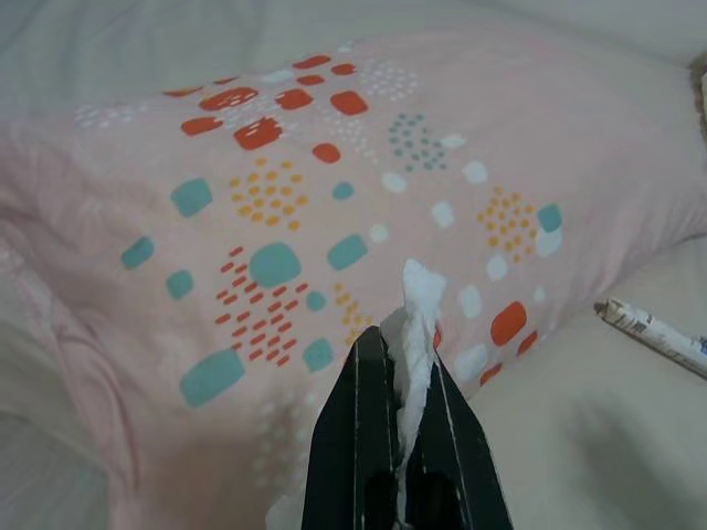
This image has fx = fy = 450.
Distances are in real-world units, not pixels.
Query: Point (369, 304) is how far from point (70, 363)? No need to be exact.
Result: 0.24 m
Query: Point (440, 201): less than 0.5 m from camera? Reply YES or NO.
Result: YES
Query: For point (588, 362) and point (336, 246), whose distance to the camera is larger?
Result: point (588, 362)
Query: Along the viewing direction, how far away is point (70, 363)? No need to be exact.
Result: 0.34 m
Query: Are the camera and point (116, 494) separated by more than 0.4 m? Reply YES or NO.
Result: NO
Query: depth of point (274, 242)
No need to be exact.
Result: 0.27 m
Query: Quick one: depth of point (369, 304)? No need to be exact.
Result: 0.28 m
